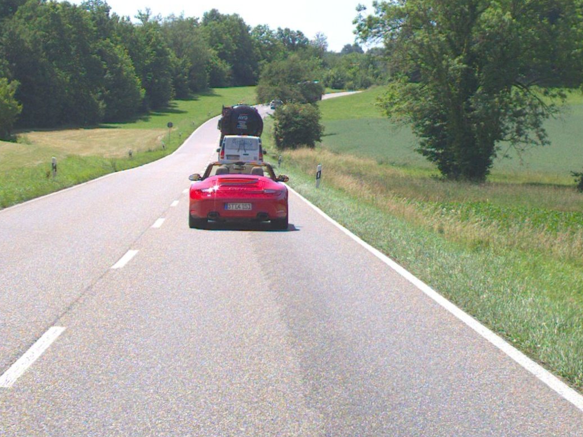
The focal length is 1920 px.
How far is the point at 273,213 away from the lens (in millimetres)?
34256

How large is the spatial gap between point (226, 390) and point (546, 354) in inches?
127

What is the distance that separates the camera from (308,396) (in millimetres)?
11851

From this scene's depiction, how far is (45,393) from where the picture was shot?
11.9 m

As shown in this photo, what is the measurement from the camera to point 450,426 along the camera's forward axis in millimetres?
10635

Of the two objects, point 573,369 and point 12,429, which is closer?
point 12,429

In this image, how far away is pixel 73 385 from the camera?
12355 millimetres

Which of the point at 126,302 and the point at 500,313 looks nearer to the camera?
the point at 500,313

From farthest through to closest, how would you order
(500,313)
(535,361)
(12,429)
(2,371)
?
1. (500,313)
2. (535,361)
3. (2,371)
4. (12,429)

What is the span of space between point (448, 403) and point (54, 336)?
4758 millimetres

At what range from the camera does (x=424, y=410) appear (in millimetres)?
11132

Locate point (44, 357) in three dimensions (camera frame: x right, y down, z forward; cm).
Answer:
(-180, 100, 1398)

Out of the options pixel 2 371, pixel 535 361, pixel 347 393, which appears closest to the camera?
pixel 347 393

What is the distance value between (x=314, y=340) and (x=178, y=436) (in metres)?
5.01

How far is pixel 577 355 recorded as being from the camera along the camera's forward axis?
13.6m

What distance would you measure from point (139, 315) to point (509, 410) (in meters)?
6.57

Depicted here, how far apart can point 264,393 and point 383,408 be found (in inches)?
38.8

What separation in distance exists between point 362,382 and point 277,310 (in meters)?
5.39

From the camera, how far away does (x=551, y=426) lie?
10.7m

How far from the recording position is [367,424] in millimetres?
10788

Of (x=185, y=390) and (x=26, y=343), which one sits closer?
(x=185, y=390)

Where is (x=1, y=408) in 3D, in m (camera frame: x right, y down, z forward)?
(-1.70, 1.11, 11.29)

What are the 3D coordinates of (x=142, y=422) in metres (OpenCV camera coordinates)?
(-0.83, 1.13, 10.75)
